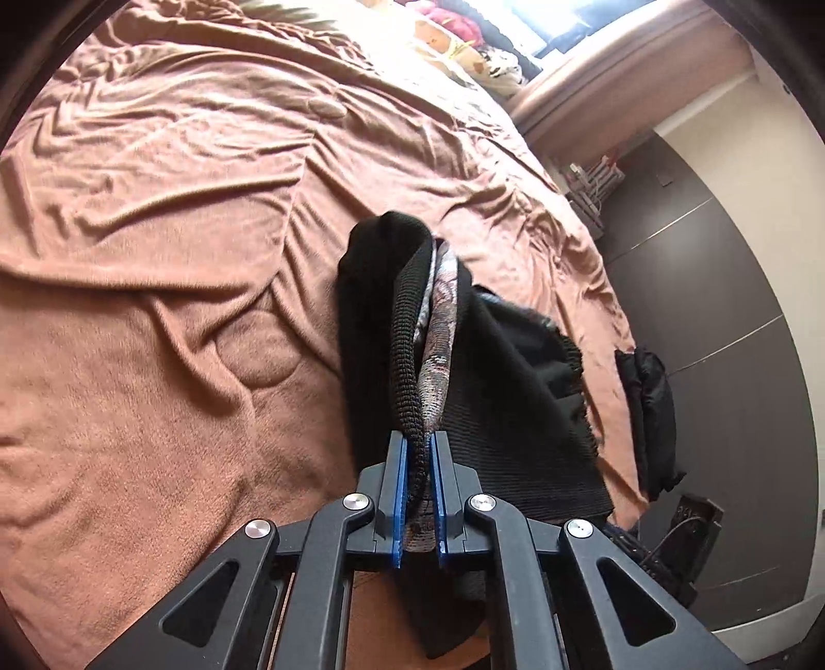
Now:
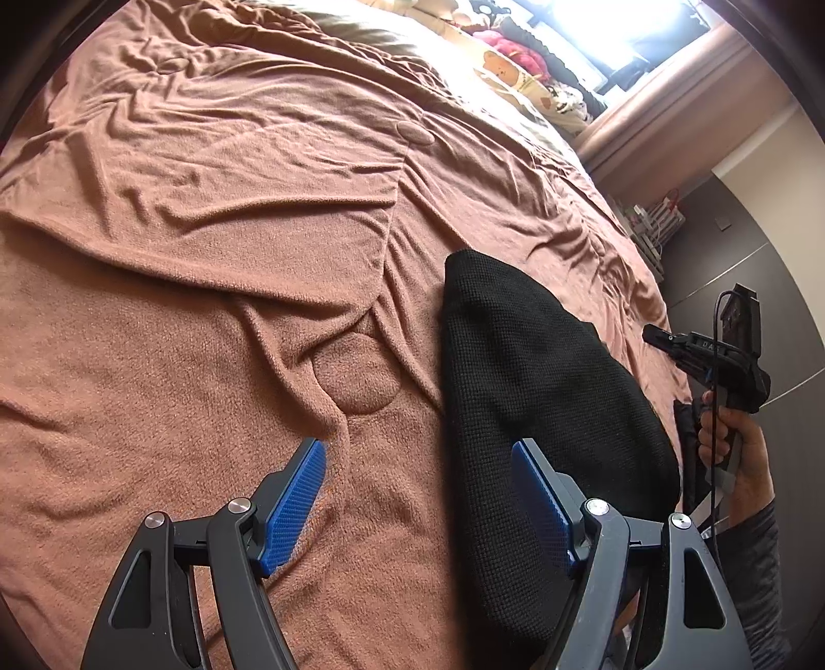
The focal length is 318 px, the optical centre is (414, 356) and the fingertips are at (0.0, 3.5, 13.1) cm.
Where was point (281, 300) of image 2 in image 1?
[183, 290]
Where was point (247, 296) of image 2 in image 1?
[153, 291]
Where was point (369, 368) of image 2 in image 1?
[269, 342]
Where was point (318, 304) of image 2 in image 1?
[217, 289]
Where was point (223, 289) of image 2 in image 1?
[132, 288]
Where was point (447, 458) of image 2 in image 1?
[350, 423]
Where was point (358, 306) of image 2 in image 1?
[256, 285]
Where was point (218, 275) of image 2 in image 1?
[128, 275]
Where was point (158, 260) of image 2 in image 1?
[77, 270]
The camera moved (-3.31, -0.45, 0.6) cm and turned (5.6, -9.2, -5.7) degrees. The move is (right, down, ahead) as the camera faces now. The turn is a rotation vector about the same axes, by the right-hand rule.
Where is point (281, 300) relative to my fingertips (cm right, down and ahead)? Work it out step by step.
In image 1: (183, 290)
Lens distortion: too large to triangulate
Estimated depth ≈ 17.4 cm
Right of the camera ≈ -7.8 cm
Down from the camera ≈ -3.3 cm
Offset = (right, down, depth) − fingertips = (-7.8, -3.3, 17.4) − (0.0, 3.5, 13.1) = (-7.8, -6.8, 4.3) cm
Is that point where the fingertips would close? no
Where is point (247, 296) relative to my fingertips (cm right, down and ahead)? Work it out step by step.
In image 1: (153, 291)
Lens distortion: too large to triangulate
Estimated depth ≈ 16.5 cm
Right of the camera ≈ -9.8 cm
Down from the camera ≈ -3.5 cm
Offset = (right, down, depth) − fingertips = (-9.8, -3.5, 16.5) − (0.0, 3.5, 13.1) = (-9.8, -7.0, 3.4) cm
Is that point where the fingertips would close? no
